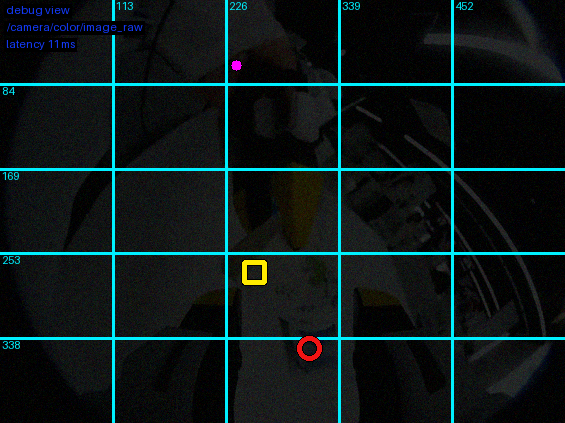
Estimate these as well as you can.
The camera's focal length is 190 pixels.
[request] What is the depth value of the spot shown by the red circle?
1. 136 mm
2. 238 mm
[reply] 2. 238 mm
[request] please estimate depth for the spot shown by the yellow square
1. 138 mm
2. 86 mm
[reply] 2. 86 mm
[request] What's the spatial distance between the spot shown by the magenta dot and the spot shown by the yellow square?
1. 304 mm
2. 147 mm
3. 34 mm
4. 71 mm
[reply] 2. 147 mm
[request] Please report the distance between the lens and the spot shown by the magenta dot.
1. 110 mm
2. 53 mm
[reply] 1. 110 mm
